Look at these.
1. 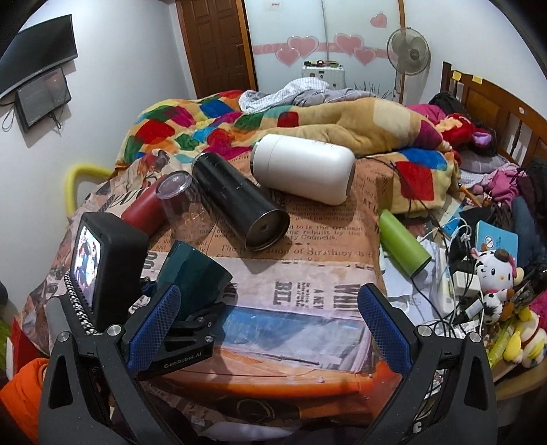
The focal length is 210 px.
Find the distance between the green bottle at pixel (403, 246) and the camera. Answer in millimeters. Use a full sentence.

The range from the camera to the green bottle at pixel (403, 246) is 368 mm.

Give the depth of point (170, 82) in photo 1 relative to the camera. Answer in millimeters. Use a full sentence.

The range from the camera to point (170, 82) in photo 1 is 1891 mm.

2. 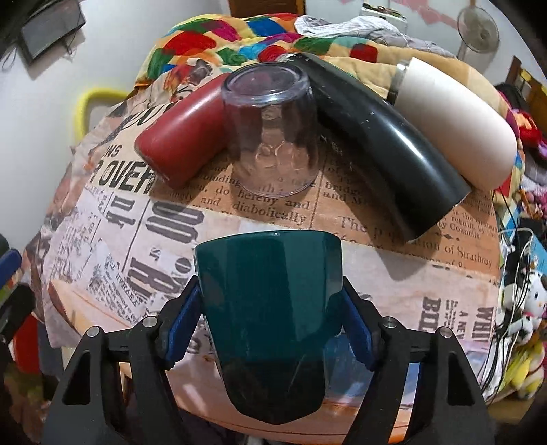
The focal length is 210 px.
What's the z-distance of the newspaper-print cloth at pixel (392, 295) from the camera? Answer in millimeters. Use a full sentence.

From the lens, the newspaper-print cloth at pixel (392, 295) is about 122 mm away.

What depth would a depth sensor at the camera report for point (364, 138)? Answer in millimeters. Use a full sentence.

The depth at point (364, 138) is 115 mm.

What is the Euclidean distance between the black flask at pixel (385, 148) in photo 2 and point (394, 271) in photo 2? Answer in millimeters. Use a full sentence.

Measured point to point, the black flask at pixel (385, 148) in photo 2 and point (394, 271) in photo 2 are 84 mm apart.

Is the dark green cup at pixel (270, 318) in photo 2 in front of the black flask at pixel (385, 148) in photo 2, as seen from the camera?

yep

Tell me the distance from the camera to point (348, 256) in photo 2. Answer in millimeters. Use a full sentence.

Looking through the camera, point (348, 256) in photo 2 is about 137 mm away.

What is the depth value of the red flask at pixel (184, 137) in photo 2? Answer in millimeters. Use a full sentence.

Judging by eye, the red flask at pixel (184, 137) in photo 2 is 141 mm from the camera.

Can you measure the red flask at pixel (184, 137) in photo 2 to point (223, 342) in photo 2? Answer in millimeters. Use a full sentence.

The straight-line distance between the red flask at pixel (184, 137) in photo 2 and point (223, 342) in photo 2 is 139 mm.

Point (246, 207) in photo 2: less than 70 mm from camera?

nope

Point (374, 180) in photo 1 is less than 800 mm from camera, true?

yep

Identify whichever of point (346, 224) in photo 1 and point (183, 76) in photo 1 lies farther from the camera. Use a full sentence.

Between point (346, 224) in photo 1 and point (183, 76) in photo 1, the object deeper in the scene is point (183, 76) in photo 1.

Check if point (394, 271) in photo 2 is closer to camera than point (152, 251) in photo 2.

yep

